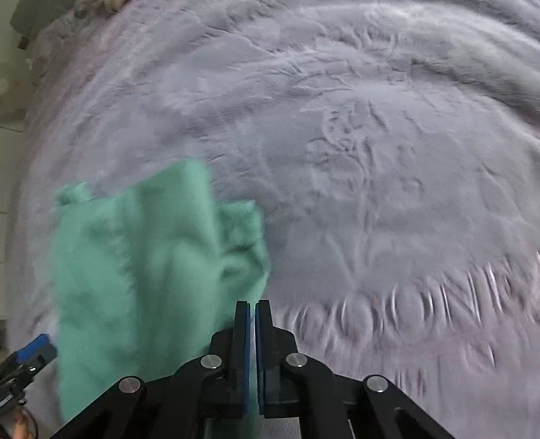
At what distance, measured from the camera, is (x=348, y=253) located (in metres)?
0.132

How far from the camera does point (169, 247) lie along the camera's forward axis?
0.460ft

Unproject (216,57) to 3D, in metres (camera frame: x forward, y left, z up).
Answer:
(0.200, 0.045, 0.147)

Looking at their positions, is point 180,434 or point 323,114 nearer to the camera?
point 180,434

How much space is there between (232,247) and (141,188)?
80mm

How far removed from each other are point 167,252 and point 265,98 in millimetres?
121

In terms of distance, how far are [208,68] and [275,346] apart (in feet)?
0.727

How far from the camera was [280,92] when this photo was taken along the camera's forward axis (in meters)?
0.164

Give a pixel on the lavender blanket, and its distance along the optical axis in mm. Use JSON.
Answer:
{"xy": [405, 144], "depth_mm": 126}

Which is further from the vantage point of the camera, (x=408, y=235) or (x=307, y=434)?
(x=408, y=235)

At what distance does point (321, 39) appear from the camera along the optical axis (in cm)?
15.2

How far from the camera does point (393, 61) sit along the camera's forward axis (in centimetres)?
13.2

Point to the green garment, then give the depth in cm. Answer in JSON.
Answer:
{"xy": [154, 276], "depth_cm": 14.0}

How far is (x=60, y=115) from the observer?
0.425 metres

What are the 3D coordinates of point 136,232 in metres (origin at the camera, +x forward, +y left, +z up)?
(0.158, 0.089, -0.008)

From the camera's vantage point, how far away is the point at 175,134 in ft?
0.650

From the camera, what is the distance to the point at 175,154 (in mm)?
195

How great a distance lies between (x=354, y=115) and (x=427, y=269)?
0.094 m
